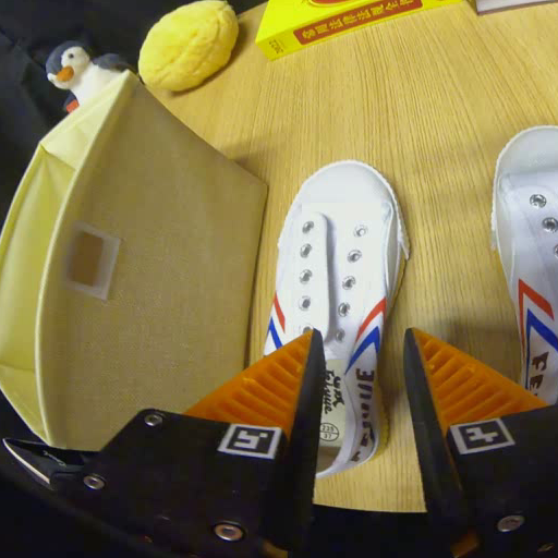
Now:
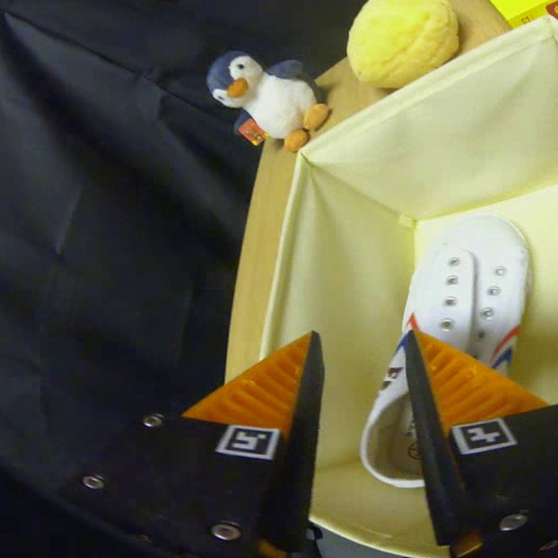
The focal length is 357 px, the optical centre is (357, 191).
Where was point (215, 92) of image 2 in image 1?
[49, 75]
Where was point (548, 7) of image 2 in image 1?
[296, 32]
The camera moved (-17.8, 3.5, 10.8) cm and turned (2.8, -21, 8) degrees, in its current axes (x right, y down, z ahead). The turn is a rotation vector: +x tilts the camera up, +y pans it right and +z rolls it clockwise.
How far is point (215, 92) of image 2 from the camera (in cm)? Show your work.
Match in image 1: (49, 75)
Lens distortion: too large to triangulate
Depth by eye: about 55.6 cm
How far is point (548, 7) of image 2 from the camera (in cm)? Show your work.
Match in image 1: (296, 32)
Lens distortion: too large to triangulate
Depth by eye: about 31.9 cm
